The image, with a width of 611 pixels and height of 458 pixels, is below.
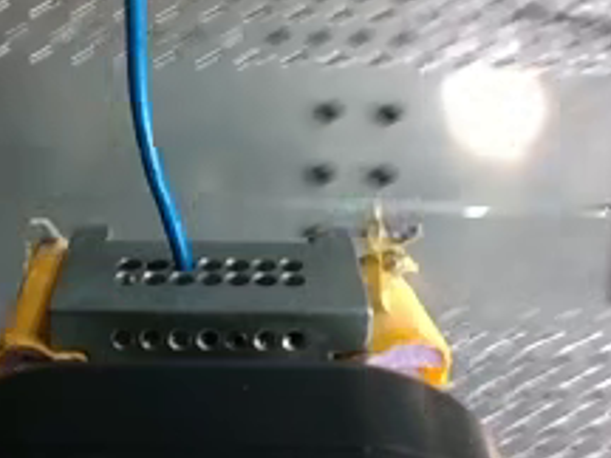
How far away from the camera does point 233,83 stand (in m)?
0.408

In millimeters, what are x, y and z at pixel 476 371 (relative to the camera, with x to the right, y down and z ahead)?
(89, 75, 461)

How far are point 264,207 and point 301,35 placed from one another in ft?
0.282

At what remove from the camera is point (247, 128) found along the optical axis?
414 mm

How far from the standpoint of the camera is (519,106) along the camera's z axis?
43.2 centimetres

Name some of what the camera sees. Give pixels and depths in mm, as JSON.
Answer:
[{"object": "connector", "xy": [233, 315], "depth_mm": 111}]

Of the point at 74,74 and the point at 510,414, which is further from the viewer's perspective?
the point at 510,414

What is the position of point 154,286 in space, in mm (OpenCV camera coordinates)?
(-21, 8, 114)

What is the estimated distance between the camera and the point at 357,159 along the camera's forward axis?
1.397 ft

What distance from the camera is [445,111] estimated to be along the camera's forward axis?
42.7 centimetres

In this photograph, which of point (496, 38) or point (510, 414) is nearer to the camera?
point (496, 38)

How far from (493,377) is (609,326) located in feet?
0.214

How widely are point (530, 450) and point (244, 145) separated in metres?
0.228

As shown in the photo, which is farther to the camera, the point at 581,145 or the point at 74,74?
the point at 581,145

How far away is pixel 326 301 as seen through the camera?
0.115 meters

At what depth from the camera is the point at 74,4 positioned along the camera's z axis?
0.388m

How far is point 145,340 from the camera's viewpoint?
4.43 inches

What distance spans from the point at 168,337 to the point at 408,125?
1.076 feet
